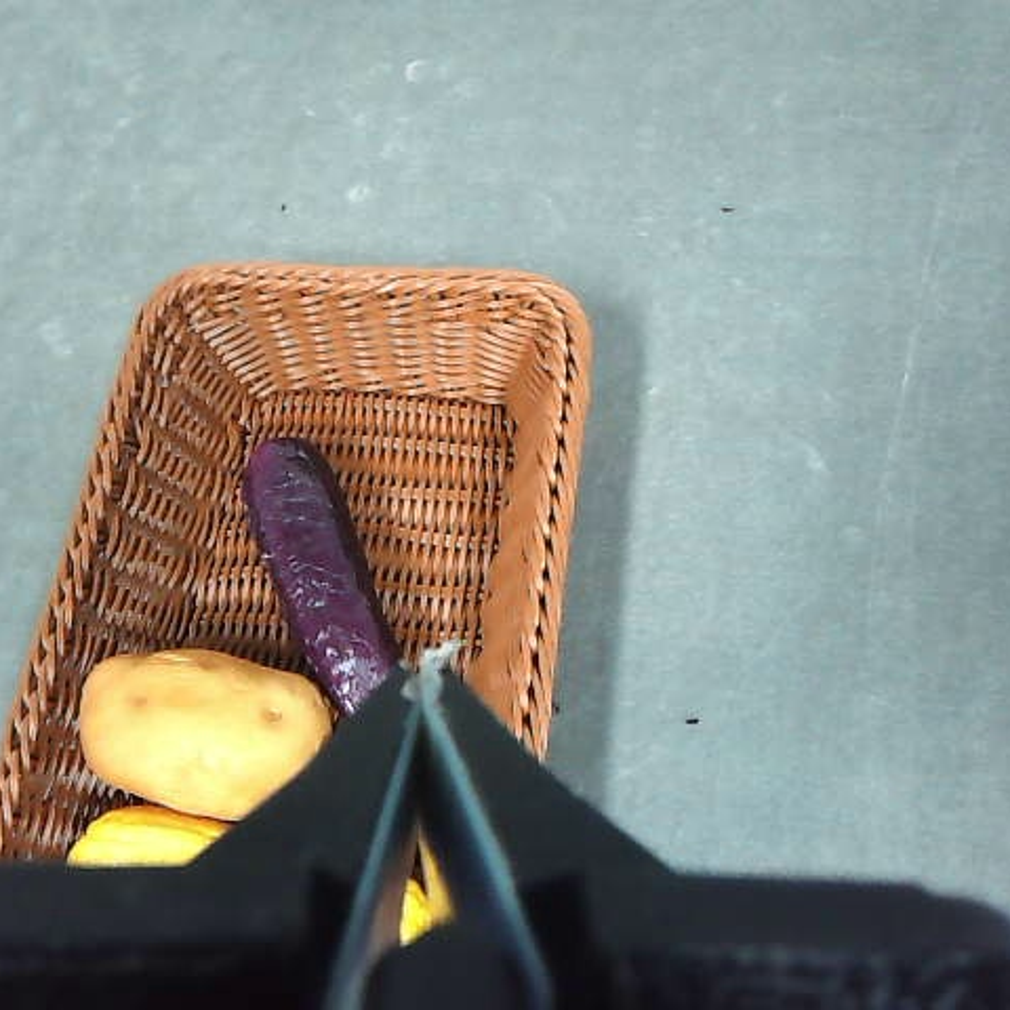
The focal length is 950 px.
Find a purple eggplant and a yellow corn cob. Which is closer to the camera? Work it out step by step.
Purple eggplant: at (316, 571), depth ≈ 36.4 cm
Yellow corn cob: at (154, 840), depth ≈ 32.8 cm
Comparison: 32.8 < 36.4
Closer: yellow corn cob
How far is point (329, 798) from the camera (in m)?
0.091
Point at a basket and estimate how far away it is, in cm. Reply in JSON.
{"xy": [533, 421], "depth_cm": 38.4}
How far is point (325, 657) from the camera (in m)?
0.355
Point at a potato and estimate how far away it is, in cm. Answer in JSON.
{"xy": [203, 729], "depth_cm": 32.6}
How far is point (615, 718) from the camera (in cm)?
37.6
